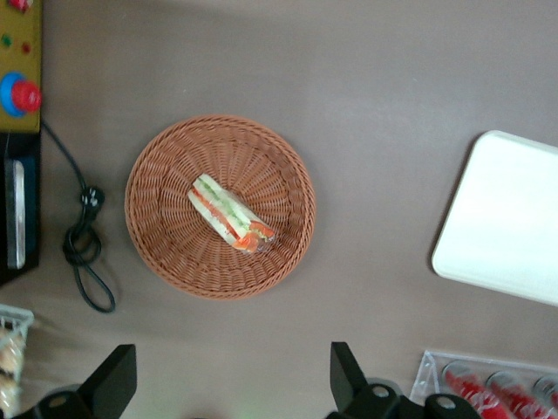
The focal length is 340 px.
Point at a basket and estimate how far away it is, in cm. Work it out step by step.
Pixel: (166, 253)
Edges: (125, 207), (315, 207)
Size in pixels = 315 - 125 = 190 px
True size ≈ 29.1 cm
Depth = focal length × true size / size in pixels = 340 × 29.1 / 190 = 52.1 cm
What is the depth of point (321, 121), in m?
0.553
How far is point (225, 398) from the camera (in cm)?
65.7
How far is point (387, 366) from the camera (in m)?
0.655
